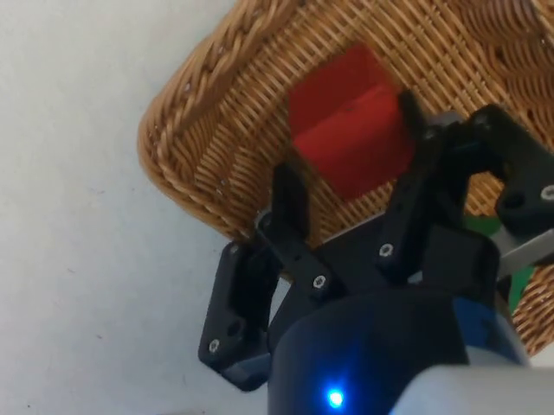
Looking through the camera, the wicker basket at 195,130 is about 27.2 centimetres away.
Looking through the camera, the surface at 161,117 is about 23.7 centimetres away.
Looking through the camera, the surface at 260,150 is about 30.9 centimetres away.
Looking through the camera, the surface at 254,44 is about 24.0 centimetres away.
